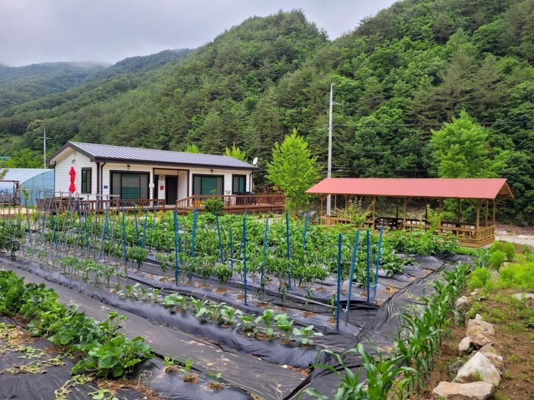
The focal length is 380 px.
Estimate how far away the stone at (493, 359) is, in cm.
336.7
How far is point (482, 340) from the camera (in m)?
3.779
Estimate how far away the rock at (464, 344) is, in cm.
377.9
